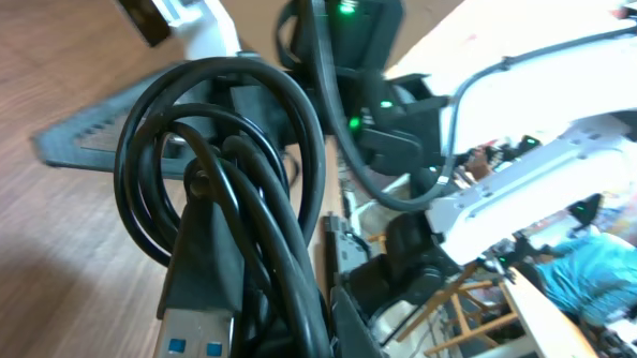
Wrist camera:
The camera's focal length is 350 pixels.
Q1. For the log: distance between the point at <580, 251> and the point at <530, 356>? Give it in metres. No need to be exact. Digits only.
A1. 0.9

Q2. Could you estimate how far the point at <439, 100> is from the camera? Give it in metres. No need to be exact. Digits only.
A2. 0.3

Q3. Estimate how far from the lens the point at <485, 338> is. Give it in metres. No need to be exact. Digits only.
A3. 2.2

Q4. Can you tell if the point at <553, 51> is more than 0.15 metres away from the camera?
A4. yes

Q5. Say the depth of the point at <610, 346>. Give it in metres. No need to be exact. Digits only.
A5. 1.7

